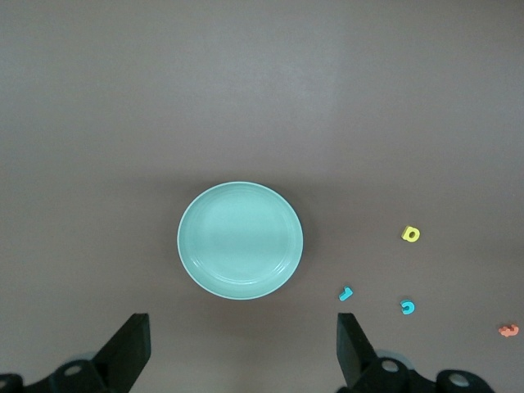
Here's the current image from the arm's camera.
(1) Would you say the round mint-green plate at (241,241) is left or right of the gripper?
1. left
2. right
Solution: 1. left
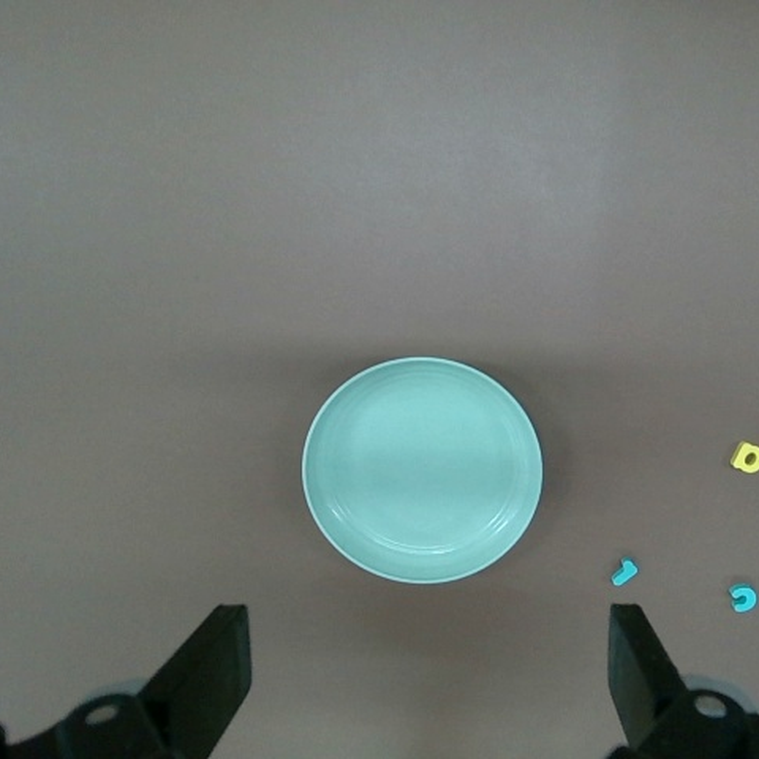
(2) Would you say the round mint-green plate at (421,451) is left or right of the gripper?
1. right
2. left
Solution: 2. left
